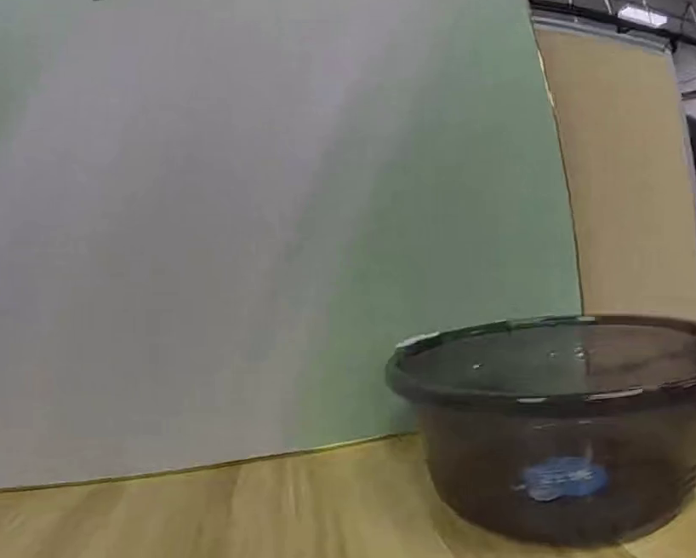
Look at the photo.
The actual distance between pixel column 87, row 163 and pixel column 138, row 109 is close to 4.2 inches.
A straight line from pixel column 2, row 440 to pixel column 247, row 95 would be 24.6 inches long.
Along the camera's viewing axis, pixel column 2, row 440 is 22.8 inches out.
distance from pixel column 300, row 34 to pixel column 418, row 294 is roughly 16.7 inches
The distance between the lens and pixel column 418, row 294 is 26.9 inches.
The estimated depth of pixel column 300, row 34 from the camera is 26.5 inches.
